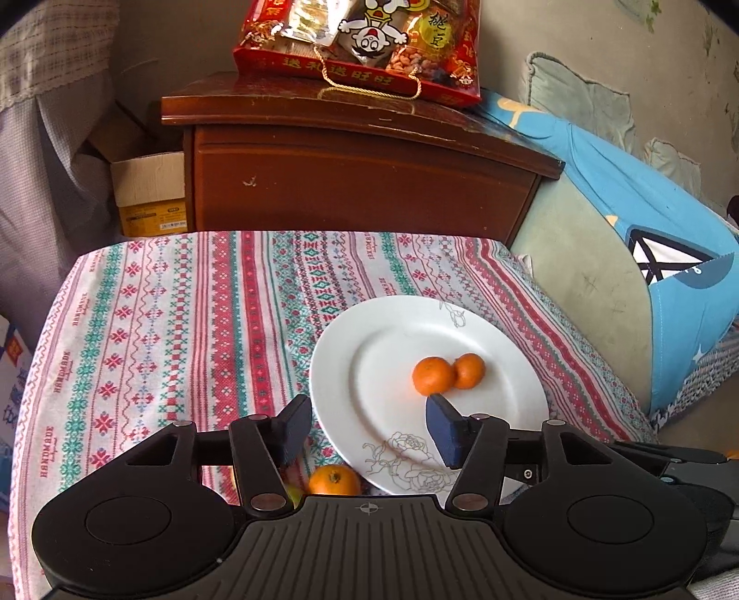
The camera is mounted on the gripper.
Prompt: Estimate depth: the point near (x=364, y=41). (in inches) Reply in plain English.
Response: Maybe 15.2 inches.

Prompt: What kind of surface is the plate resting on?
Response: It is resting on a surface covered by a striped, patterned cloth in red, white and green.

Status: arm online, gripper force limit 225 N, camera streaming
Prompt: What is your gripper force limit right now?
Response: 225 N

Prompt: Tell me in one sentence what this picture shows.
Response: My black gripper is over a cloth-covered surface that holds a white plate with two small orange fruits on it.

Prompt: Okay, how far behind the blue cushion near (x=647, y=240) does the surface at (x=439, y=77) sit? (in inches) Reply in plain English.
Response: Roughly 6.5 inches farther from the camera.

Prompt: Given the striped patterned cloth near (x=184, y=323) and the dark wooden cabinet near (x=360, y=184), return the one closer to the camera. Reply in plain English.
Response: Should be the striped patterned cloth.

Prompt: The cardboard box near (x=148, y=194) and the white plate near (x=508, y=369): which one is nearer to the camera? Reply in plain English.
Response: The closer one is the white plate.

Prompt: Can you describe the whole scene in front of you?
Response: A white plate with two small orange fruits sits on a patterned cloth, and another orange fruit is partly hidden near my black gripper. Behind it is a dark reddish-brown wooden piece of furniture with a red package of snacks on top. A cardboard box is off to the left, and a blue cloth with a cartoon design is draped on the right.

